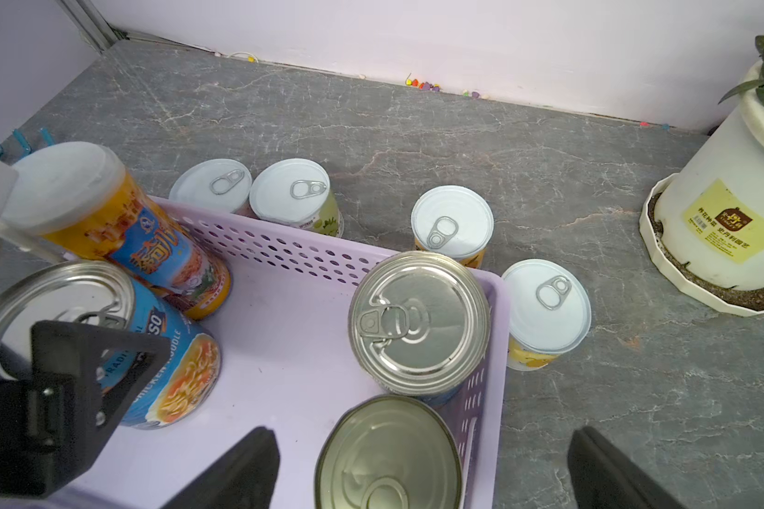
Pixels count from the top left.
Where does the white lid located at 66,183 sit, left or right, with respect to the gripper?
The answer is left.
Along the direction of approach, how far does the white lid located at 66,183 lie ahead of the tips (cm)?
12.5 cm in the pointing direction.
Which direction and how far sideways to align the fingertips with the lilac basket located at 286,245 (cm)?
From here, 11.8 cm to the left.
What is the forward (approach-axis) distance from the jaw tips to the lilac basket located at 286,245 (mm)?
Around 187 mm to go.
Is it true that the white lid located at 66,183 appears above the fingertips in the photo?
Yes.
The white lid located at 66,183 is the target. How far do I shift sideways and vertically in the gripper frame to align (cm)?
The gripper should go 21.5 cm to the left and 4.7 cm up.
